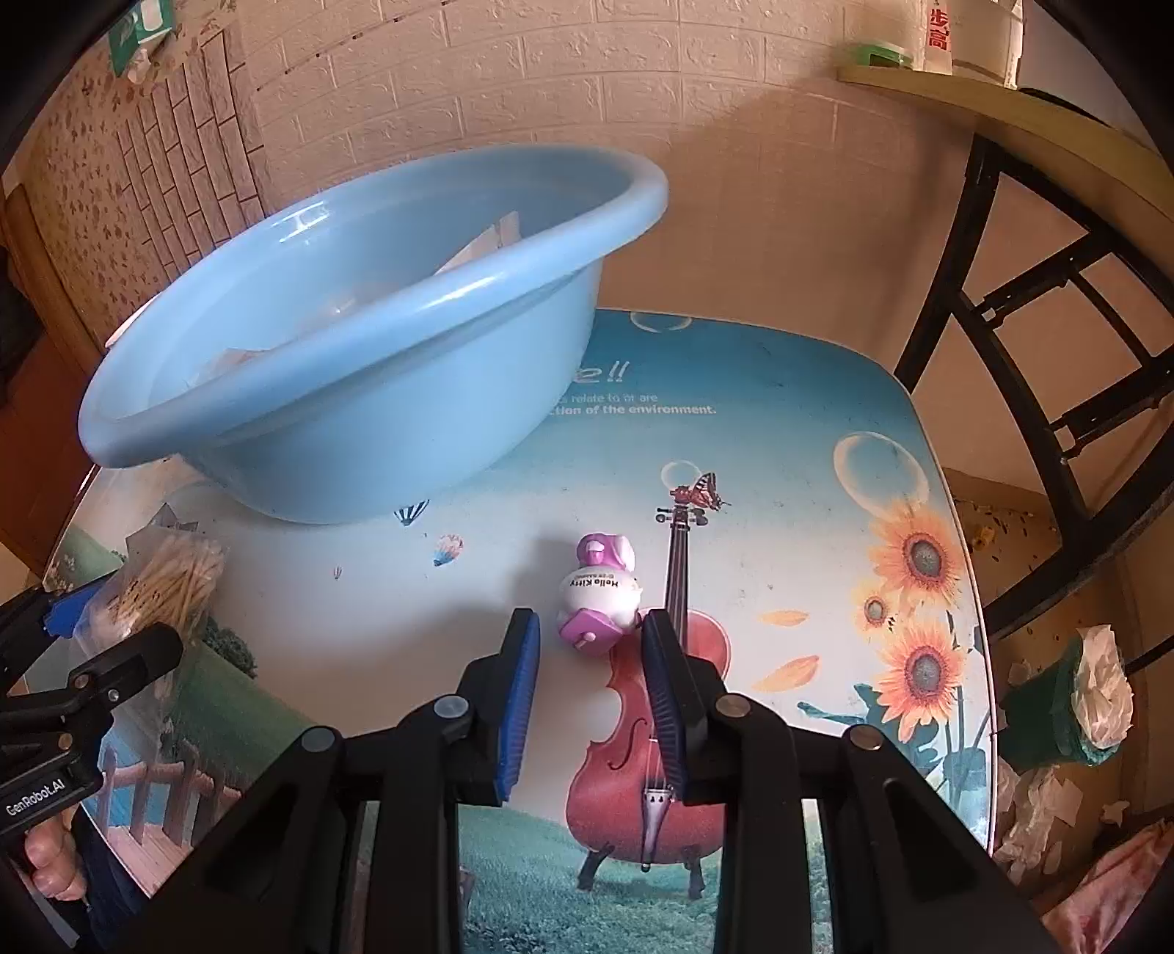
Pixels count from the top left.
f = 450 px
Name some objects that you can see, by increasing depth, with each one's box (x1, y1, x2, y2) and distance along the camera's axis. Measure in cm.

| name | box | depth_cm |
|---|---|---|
| blue plastic basin | [79, 145, 667, 523] | 6.7 |
| Hello Kitty toy | [558, 534, 642, 655] | 11.7 |

